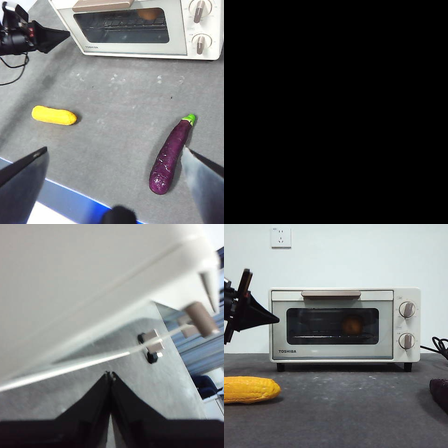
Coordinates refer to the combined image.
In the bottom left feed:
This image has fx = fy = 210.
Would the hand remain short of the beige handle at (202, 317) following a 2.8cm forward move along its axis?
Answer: Yes.
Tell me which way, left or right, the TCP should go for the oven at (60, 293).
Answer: Left.
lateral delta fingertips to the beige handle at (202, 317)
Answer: 7.2cm right.
